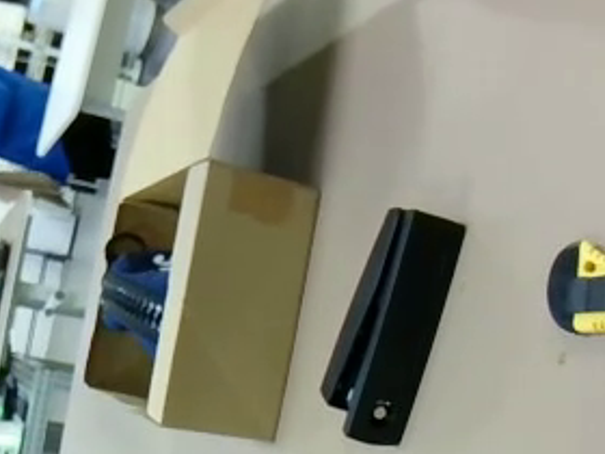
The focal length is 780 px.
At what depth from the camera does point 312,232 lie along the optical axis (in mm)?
555

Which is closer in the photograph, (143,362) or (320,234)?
(320,234)

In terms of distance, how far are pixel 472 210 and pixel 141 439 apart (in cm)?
52.4

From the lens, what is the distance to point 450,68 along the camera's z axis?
0.448 meters

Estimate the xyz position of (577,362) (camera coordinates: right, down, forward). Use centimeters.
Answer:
(11.6, 5.2, 31.3)

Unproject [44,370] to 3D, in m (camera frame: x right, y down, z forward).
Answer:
(-0.833, 0.459, 2.422)

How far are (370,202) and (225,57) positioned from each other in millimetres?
166

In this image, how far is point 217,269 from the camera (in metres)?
0.520

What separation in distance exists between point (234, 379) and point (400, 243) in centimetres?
17.9

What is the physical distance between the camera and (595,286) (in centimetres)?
30.0

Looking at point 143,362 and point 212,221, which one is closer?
point 212,221

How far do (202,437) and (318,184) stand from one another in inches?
9.62

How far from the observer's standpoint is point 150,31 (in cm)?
483.9

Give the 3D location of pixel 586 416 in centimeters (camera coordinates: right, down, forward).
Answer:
(11.7, 7.2, 30.0)

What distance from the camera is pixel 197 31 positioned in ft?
2.320

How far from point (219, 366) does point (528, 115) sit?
0.262 meters

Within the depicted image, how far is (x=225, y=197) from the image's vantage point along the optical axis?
1.726 feet

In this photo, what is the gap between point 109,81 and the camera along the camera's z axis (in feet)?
6.428

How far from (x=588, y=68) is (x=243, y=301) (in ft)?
0.916

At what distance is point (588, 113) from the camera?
34.0 cm
